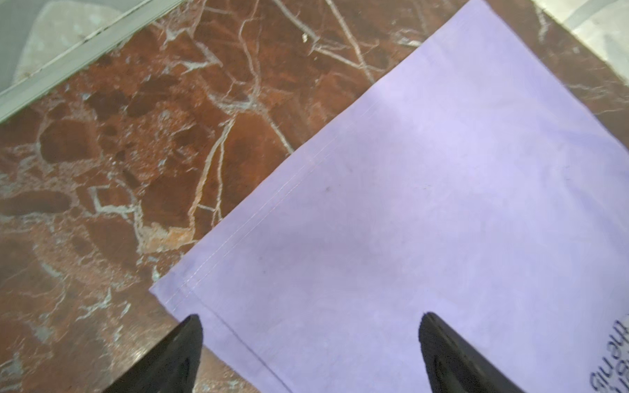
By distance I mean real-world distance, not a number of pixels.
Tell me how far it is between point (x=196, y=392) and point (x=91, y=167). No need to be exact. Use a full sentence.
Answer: The segment joining point (x=196, y=392) and point (x=91, y=167) has a length of 6 inches.
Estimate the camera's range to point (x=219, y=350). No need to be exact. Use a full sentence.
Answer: From where the picture was taken, point (x=219, y=350) is about 6 inches away.
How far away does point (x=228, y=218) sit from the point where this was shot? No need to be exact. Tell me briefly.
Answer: The z-distance from the camera to point (x=228, y=218) is 7 inches.
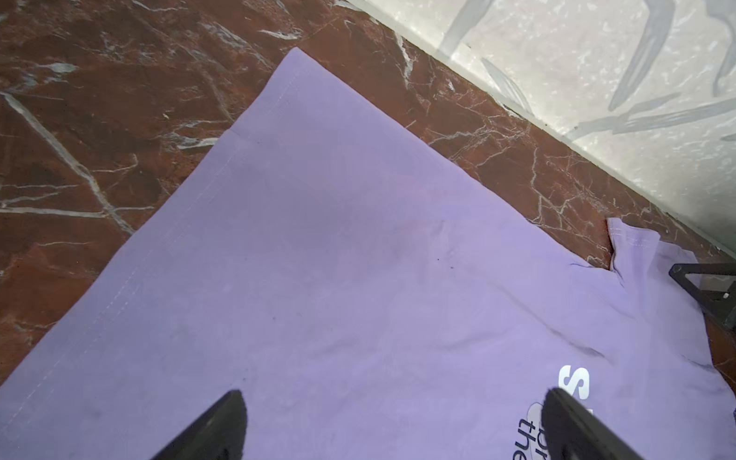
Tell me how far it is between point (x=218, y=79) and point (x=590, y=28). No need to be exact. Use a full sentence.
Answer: The segment joining point (x=218, y=79) and point (x=590, y=28) has a length of 14 inches.
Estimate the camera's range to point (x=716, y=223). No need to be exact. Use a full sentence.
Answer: From where the picture was taken, point (x=716, y=223) is about 17 inches away.
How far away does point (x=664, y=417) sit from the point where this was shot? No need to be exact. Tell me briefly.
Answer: The z-distance from the camera to point (x=664, y=417) is 12 inches.
